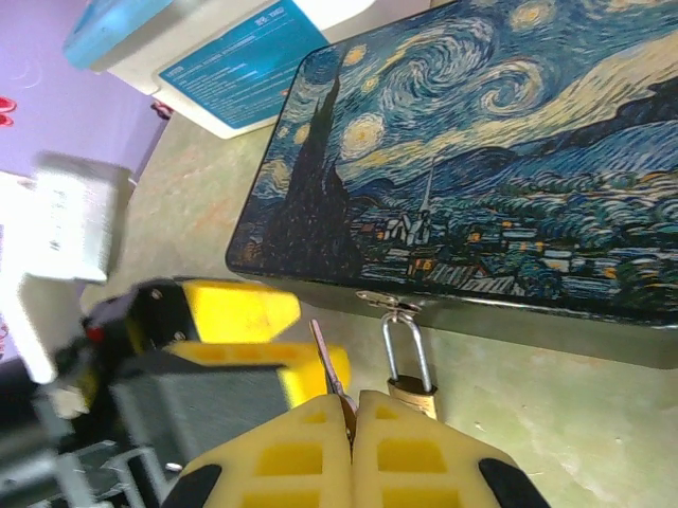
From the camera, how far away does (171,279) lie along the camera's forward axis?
223mm

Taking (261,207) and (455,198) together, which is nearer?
(455,198)

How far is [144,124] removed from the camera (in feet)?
2.335

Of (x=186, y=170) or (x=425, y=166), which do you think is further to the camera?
(x=186, y=170)

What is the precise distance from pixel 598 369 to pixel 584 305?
8.7cm

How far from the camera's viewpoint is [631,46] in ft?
0.533

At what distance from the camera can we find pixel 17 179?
0.435ft

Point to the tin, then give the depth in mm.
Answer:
(509, 159), 176 mm

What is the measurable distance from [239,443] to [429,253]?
0.423 feet

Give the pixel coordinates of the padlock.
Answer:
(415, 400)

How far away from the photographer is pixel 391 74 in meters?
0.244

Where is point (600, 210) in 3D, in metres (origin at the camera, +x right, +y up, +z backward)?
(0.092, 0.016, -0.146)

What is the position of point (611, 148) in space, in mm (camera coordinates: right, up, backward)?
(100, 39, -152)

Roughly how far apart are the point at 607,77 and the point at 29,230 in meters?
0.219

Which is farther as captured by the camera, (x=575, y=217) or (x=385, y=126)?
(x=385, y=126)

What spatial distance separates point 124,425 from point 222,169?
0.400m

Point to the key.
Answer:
(326, 365)

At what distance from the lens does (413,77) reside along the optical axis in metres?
0.232

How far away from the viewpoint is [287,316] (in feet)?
0.759

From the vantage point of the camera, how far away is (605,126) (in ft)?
0.513
